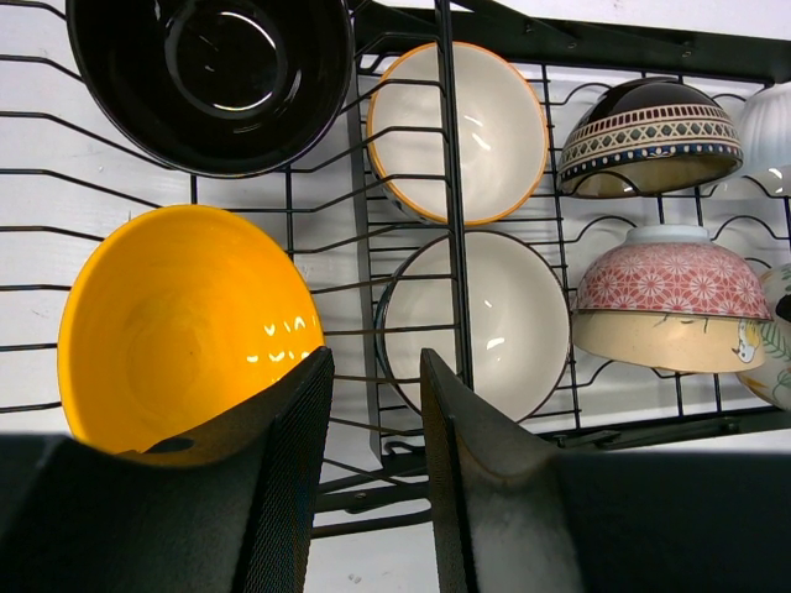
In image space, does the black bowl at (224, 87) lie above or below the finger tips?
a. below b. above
b.
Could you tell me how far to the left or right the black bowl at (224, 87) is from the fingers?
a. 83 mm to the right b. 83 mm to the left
b.
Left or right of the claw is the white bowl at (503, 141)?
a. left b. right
b.
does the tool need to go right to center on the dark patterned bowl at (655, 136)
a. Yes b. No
a.
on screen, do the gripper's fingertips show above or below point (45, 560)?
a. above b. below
a.
